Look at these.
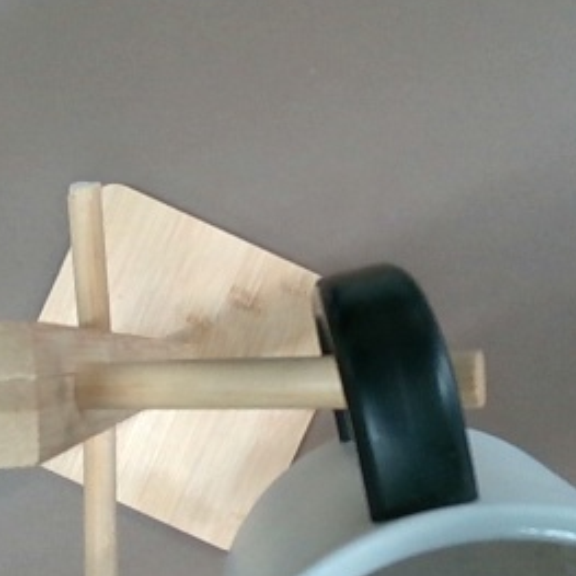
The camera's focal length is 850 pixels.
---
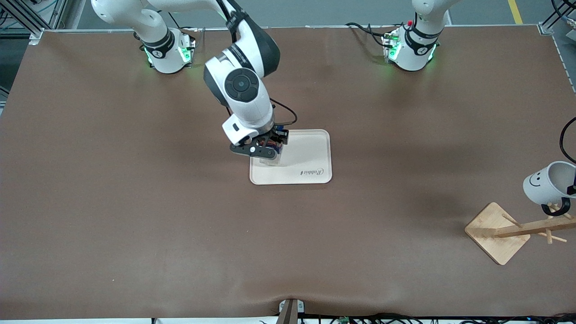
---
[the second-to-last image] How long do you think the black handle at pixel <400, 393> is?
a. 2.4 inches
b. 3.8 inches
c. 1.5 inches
c.
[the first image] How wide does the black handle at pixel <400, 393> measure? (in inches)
0.6 inches
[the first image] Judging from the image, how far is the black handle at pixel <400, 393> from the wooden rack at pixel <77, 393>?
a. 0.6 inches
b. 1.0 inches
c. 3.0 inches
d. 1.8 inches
c.
